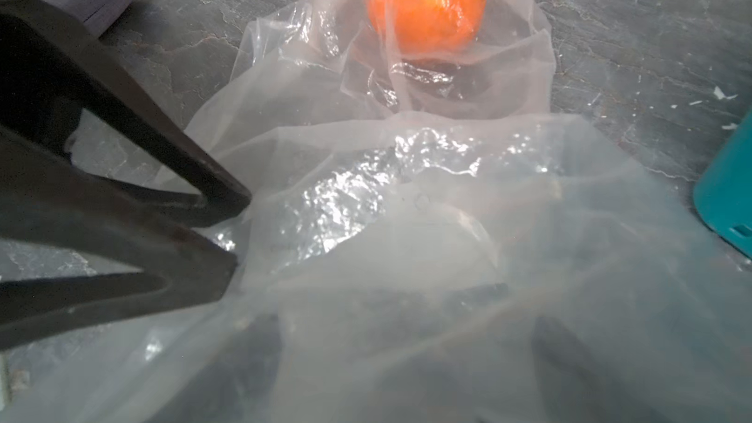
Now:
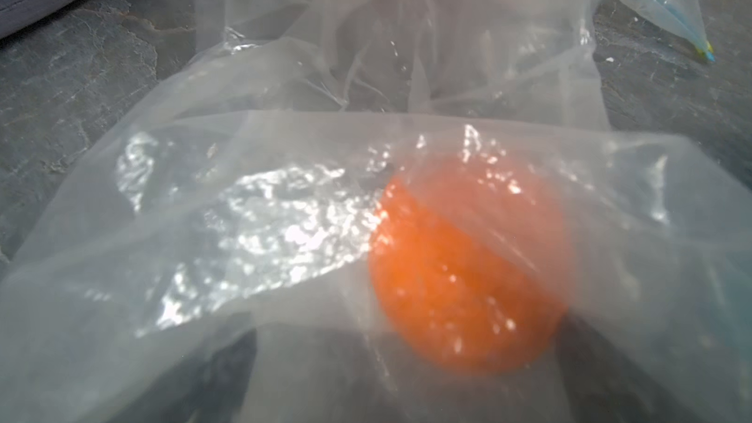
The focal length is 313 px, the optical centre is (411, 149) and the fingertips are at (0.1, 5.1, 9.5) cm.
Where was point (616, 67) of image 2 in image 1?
out of view
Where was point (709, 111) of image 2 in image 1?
[700, 21]
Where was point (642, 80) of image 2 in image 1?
[627, 5]
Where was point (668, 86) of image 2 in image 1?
[655, 5]
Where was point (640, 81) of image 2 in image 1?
[624, 6]
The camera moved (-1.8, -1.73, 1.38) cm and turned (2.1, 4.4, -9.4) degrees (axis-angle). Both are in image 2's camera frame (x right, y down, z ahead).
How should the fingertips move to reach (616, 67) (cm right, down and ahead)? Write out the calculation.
Same point in image 1: out of view, so can't triangulate
Depth by eye ≈ 24.2 cm
Right of the camera ≈ 15.9 cm
Down from the camera ≈ -5.9 cm
Offset = (right, down, depth) − fingertips = (15.9, -5.9, 24.2) − (0.1, 5.1, 9.5) = (15.8, -11.0, 14.7) cm
Between the fingers? no
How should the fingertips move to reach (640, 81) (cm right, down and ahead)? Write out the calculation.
Same point in image 1: (624, 6)
Lens distortion: small
Without the rotation = (624, 6) rotated by (-2.1, -4.4, 9.4) degrees = (606, 58)
Parallax in x = 606 − 640 = -34 px
Pixels from centre = 606 − 411 = 195 px
Depth = (focal length × move right − pixels from centre × move ahead) / parallax = (313 × (-1.8) − 195 × 1.38) / (-34) = (-563.4 − 269.1) / (-34) = -832.5 / (-34) = 24.5 cm
Right of the camera ≈ 17.9 cm
Down from the camera ≈ -5.0 cm
Offset = (right, down, depth) − fingertips = (17.9, -5.0, 24.5) − (0.1, 5.1, 9.5) = (17.8, -10.1, 15.0) cm
Between the fingers? no
